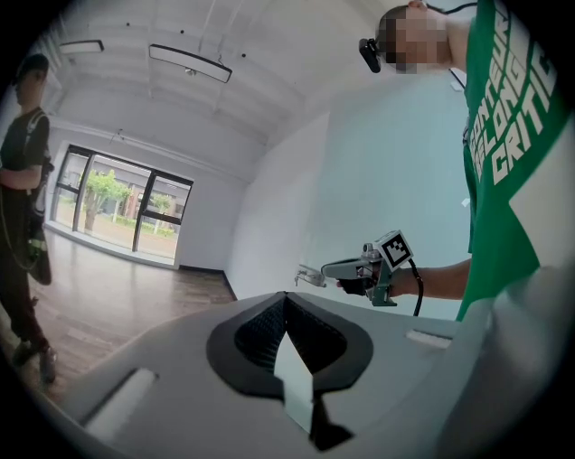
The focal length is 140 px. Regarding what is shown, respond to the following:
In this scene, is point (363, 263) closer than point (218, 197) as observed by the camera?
Yes

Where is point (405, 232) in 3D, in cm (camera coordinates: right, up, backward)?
(52.3, -1.6, -49.8)

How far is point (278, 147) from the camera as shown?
200.7 centimetres

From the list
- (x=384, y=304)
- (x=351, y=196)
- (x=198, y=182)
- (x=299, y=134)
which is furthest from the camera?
(x=198, y=182)

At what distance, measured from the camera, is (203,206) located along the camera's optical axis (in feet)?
7.894

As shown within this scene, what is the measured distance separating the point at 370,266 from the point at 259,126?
330.1cm

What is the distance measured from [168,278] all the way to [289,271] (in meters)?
2.153

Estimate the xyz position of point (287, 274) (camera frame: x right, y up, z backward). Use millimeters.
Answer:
(-4, -388, -1151)

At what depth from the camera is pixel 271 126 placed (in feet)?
8.171

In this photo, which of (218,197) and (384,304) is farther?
(218,197)

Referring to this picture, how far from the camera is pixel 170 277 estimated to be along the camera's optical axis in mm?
1829

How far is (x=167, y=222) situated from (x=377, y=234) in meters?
3.271

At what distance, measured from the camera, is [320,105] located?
1.469m

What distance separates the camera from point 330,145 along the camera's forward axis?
3.283 feet

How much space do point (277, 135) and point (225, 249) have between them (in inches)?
101.00

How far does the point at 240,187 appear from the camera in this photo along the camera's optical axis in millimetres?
2697

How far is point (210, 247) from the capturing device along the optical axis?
2511 millimetres

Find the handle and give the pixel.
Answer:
(308, 276)
